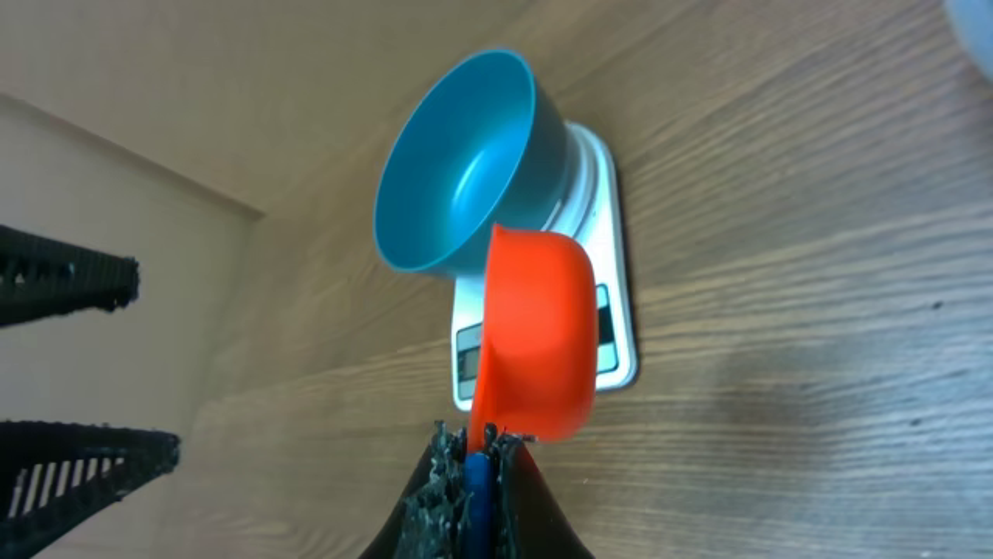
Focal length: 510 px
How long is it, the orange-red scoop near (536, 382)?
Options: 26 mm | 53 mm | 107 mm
53 mm
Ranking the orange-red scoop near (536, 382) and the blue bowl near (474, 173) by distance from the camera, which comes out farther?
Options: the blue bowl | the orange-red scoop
the blue bowl
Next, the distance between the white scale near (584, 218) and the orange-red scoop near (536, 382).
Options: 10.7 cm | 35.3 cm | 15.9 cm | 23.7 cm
23.7 cm
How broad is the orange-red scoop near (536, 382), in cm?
2.9 cm
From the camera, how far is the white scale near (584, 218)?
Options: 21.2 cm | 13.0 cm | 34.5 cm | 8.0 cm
34.5 cm
